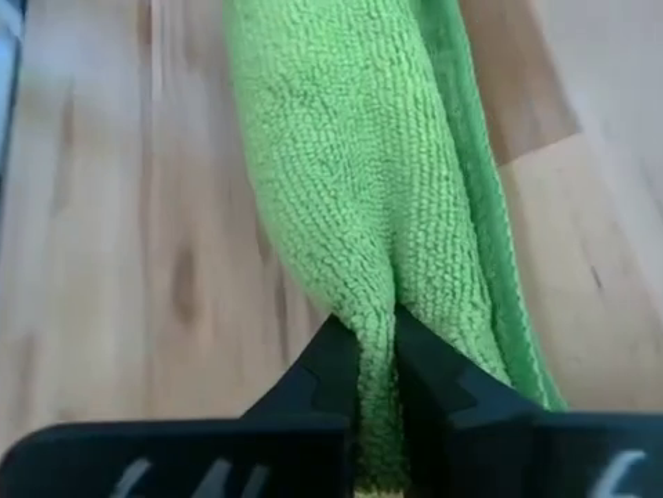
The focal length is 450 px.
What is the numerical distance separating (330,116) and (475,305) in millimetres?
59

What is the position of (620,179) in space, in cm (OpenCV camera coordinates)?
(6.0, -1.4, 9.3)

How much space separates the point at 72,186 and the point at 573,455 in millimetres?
303

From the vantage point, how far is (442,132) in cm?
11.3

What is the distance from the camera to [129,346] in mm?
197

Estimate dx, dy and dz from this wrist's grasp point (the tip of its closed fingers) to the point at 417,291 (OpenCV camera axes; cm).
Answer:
(1.1, -0.9, -0.7)

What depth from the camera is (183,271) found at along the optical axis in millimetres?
182

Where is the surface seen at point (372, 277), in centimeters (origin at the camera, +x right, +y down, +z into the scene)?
(0.9, 0.6, 9.9)

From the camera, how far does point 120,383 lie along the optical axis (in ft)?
0.638

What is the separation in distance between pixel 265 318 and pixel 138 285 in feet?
0.282

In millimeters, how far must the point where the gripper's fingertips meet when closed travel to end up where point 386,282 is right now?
15

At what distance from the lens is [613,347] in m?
0.088

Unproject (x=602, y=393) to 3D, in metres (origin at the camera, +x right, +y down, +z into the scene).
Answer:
(0.053, 0.028, 0.087)

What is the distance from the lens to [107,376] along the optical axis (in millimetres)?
203

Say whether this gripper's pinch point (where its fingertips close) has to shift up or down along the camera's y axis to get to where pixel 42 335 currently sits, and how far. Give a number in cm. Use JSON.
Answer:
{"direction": "down", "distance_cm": 3.2}

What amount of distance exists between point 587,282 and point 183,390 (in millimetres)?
139

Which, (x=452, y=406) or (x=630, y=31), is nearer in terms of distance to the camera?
(x=452, y=406)

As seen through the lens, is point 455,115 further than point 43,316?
No

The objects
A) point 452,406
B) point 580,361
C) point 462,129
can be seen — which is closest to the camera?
point 452,406

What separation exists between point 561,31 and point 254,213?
10.6 centimetres

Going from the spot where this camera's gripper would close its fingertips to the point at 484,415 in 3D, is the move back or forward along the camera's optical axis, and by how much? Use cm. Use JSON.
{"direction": "back", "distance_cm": 5.1}

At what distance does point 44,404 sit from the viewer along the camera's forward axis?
0.238 m

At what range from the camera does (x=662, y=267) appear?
0.086 meters

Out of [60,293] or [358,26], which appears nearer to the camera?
[358,26]

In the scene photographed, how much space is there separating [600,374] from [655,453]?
0.059 m

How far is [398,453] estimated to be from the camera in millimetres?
79

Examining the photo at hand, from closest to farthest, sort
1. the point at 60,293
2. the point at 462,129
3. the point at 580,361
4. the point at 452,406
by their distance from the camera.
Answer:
the point at 452,406, the point at 580,361, the point at 462,129, the point at 60,293
